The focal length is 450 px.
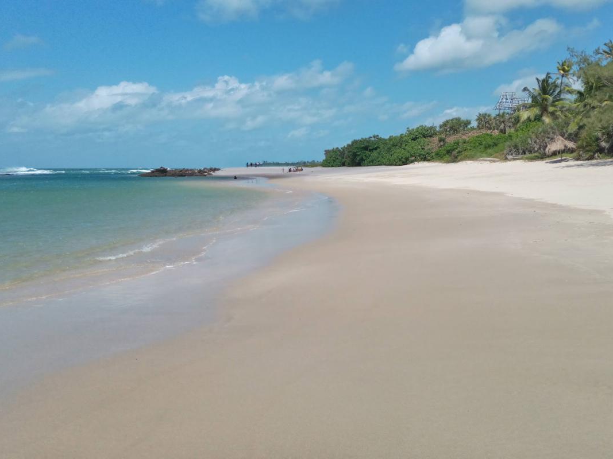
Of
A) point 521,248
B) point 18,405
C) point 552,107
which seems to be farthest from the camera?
point 552,107

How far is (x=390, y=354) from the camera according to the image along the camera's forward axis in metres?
3.73

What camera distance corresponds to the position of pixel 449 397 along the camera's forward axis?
2.98 meters

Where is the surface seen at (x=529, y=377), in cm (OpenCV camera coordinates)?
(158, 104, 317)

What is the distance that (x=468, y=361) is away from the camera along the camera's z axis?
3.49 metres

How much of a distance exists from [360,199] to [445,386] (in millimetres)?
17138

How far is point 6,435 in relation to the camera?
293cm

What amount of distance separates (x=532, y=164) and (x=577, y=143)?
4854 mm

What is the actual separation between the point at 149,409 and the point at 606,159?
29117mm

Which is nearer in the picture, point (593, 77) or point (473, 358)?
point (473, 358)

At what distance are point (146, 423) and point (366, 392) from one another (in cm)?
146

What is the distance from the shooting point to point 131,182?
5783 centimetres

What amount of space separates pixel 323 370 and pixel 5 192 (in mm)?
43690

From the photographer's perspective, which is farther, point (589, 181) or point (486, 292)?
point (589, 181)

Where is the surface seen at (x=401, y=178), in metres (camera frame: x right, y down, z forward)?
(7.15, -3.84, 33.85)

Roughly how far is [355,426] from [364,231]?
8211 millimetres

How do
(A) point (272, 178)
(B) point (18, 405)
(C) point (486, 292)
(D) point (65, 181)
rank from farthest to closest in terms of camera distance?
(D) point (65, 181) → (A) point (272, 178) → (C) point (486, 292) → (B) point (18, 405)

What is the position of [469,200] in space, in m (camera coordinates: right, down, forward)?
(5.50, -0.98, 15.21)

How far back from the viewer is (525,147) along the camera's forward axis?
123 feet

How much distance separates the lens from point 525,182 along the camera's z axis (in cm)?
1940

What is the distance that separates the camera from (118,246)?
1076 centimetres

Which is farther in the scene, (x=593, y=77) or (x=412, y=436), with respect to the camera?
(x=593, y=77)

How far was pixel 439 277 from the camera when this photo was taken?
5985mm
